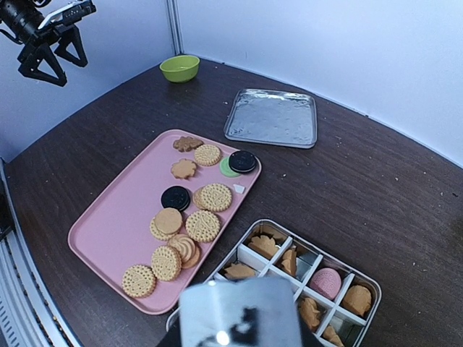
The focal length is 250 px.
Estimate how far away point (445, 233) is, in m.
0.314
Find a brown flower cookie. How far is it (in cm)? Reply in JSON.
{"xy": [185, 144], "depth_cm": 45.6}
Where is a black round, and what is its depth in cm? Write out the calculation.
Position in the image: (241, 162)
Edge pixels: (228, 161), (256, 161)
Apparent size = 256 - 228 = 28 px
True size ≈ 4.6 cm
Depth = focal length × true size / apparent size = 250 × 4.6 / 28 = 41.1 cm
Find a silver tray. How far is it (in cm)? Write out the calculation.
Position in the image: (270, 117)
Edge pixels: (231, 112), (316, 122)
Apparent size = √((316 - 231)² + (122 - 112)²) = 86 px
True size ≈ 18.8 cm
Depth = focal length × true size / apparent size = 250 × 18.8 / 86 = 54.7 cm
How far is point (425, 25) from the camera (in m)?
0.331
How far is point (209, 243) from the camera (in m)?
0.327
